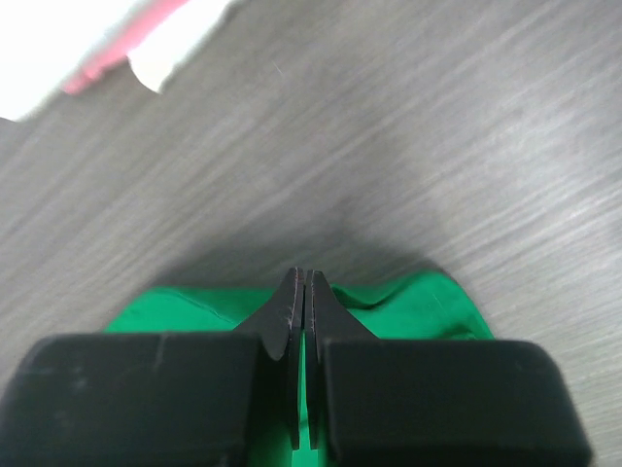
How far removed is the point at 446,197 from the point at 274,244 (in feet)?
0.329

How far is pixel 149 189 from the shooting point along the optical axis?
238 millimetres

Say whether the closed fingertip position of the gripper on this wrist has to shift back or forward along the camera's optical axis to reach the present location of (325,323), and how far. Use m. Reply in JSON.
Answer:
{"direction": "back", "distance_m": 0.060}

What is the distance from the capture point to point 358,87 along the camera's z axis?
19.2 centimetres

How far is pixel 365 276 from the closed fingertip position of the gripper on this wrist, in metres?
0.077

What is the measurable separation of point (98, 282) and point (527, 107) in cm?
28.6

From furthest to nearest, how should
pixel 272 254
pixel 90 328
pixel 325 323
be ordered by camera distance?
pixel 90 328 → pixel 272 254 → pixel 325 323

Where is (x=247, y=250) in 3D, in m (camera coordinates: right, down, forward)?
(-0.040, 0.011, 0.233)

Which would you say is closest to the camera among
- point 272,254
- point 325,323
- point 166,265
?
point 325,323

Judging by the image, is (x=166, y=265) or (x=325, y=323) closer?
(x=325, y=323)

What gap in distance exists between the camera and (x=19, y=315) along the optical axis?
11.81 inches

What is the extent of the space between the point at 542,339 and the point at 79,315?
0.310 metres

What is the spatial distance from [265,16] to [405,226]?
0.430ft

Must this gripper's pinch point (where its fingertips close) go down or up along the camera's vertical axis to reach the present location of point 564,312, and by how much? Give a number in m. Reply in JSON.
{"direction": "down", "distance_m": 0.024}

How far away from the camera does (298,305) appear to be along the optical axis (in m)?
0.103

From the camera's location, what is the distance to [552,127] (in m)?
0.176

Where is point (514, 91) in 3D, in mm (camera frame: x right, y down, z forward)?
(94, -66, 176)

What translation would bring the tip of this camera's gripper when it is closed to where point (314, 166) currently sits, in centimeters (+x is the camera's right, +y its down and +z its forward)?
(0.4, -5.4, 5.9)

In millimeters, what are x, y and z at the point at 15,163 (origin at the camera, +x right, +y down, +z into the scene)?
(-205, -48, 259)

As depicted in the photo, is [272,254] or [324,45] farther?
[272,254]

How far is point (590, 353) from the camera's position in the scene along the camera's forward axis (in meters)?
0.199

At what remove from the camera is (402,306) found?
0.210m

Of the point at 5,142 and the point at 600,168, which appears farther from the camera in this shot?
the point at 5,142

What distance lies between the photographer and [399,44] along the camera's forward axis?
7.17 inches

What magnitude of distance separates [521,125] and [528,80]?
0.065ft

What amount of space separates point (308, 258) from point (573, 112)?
150 millimetres

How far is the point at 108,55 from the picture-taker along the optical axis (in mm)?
192
